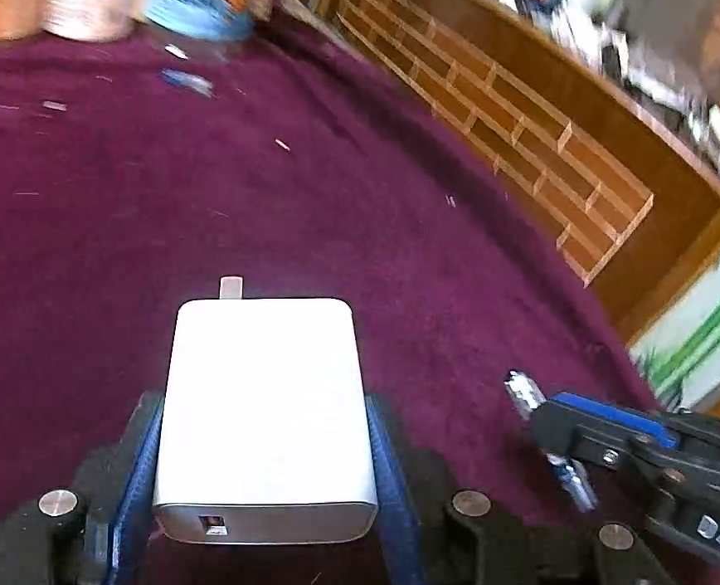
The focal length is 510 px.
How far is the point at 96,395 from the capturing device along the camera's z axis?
0.184 metres

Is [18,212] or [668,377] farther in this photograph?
[668,377]

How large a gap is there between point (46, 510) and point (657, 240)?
0.993 metres

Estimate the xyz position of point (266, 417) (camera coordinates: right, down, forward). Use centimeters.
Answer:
(-2.0, 2.7, 10.6)

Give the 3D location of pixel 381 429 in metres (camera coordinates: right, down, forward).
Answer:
(0.005, 0.029, 0.105)

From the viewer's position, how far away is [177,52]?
39.5 cm

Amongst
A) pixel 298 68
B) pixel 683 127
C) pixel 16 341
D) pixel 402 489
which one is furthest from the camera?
pixel 683 127

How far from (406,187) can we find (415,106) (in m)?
0.116

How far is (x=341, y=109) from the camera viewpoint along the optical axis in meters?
0.426

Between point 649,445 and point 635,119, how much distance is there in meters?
0.829

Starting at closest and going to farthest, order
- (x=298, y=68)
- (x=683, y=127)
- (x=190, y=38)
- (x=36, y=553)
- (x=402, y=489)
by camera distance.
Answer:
(x=36, y=553) → (x=402, y=489) → (x=190, y=38) → (x=298, y=68) → (x=683, y=127)

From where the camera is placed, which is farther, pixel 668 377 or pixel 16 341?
pixel 668 377

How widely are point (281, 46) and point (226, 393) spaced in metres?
0.435

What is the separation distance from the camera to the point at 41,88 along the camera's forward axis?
296 mm

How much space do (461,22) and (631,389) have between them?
91.8cm

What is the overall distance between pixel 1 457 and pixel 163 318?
100mm

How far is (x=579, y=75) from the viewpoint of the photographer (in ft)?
2.727

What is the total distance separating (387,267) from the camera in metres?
0.320

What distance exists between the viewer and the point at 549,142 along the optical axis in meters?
0.921

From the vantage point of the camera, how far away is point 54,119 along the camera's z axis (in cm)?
28.1

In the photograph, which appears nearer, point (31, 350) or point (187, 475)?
point (187, 475)

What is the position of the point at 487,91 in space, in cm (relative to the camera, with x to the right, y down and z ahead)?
(28.0, -41.0, 98.5)

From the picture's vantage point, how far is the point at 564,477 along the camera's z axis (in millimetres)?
189
